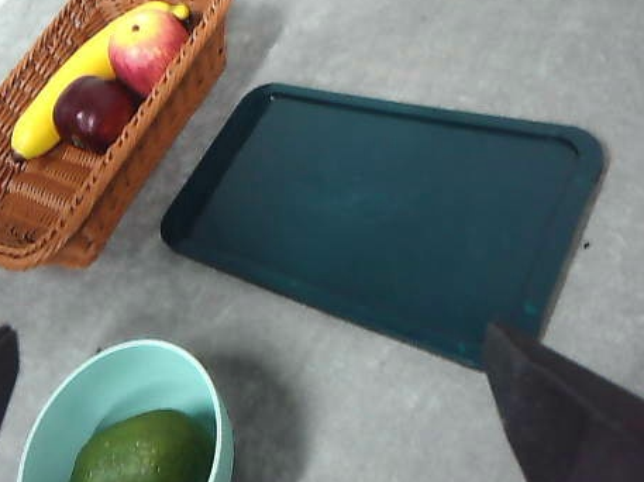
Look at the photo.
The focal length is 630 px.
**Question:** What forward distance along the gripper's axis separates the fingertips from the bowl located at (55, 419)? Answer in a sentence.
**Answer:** Measured along the approach axis, the fingertips are short of the bowl located at (55, 419) by 7.5 in.

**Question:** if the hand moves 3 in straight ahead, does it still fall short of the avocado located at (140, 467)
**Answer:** Yes

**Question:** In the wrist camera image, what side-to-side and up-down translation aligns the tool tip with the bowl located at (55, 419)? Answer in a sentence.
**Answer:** The alignment correction needed for the bowl located at (55, 419) in the tool frame is 4.4 in left and 7.2 in down.

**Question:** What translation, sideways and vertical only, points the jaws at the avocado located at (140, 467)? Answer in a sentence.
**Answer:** The lateral and vertical move bringing the gripper in line with the avocado located at (140, 467) is 2.2 in left and 7.0 in down.

